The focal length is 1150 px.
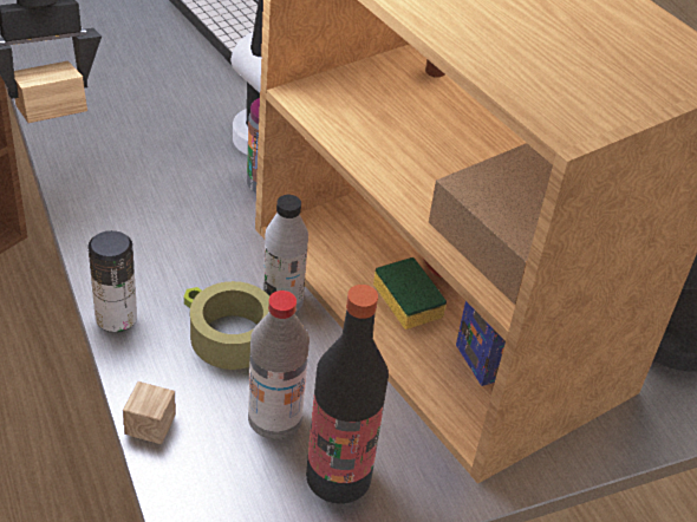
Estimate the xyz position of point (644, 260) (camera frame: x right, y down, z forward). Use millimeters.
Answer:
(315, -1, 1219)

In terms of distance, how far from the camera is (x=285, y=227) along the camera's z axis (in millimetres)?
1410

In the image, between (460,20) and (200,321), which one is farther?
(200,321)

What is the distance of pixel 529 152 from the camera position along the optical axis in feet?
4.219

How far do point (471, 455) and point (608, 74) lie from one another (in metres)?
0.486

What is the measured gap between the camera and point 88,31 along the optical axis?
56.92 inches

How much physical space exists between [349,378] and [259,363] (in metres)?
0.150

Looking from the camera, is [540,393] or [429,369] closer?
[540,393]

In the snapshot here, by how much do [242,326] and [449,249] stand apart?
351 mm

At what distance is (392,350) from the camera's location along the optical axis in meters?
1.456

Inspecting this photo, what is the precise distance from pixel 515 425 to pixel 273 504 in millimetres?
288

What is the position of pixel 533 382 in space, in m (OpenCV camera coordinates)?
(0.202, 0.132, 1.248)

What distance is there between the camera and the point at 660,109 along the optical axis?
3.513 ft

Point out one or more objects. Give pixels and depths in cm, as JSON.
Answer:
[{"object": "bottle", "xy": [278, 370], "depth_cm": 127.1}, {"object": "sponge", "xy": [409, 293], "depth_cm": 148.7}]

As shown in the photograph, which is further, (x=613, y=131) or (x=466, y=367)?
(x=466, y=367)

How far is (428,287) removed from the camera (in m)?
1.497

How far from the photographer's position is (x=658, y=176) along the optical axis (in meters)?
1.118

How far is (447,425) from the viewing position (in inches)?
54.17
